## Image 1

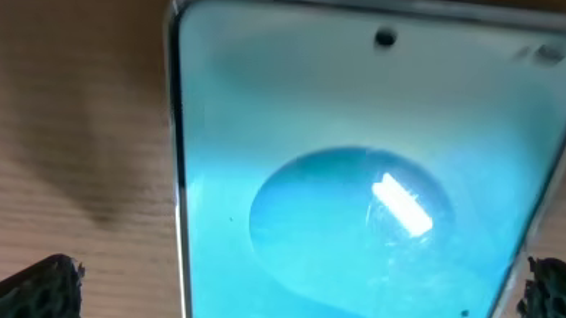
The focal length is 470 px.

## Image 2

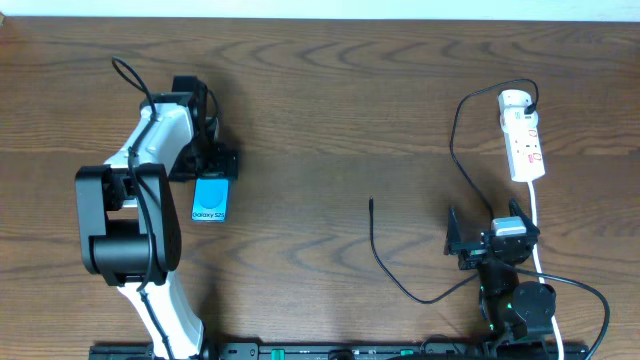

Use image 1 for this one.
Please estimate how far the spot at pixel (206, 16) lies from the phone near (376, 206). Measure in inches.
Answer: approximately 1.9 inches
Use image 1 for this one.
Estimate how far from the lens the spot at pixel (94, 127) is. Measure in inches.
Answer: approximately 3.7 inches
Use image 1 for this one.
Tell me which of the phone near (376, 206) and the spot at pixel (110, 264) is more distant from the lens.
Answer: the spot at pixel (110, 264)
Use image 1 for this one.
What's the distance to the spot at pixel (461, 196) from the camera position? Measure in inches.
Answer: approximately 3.7 inches
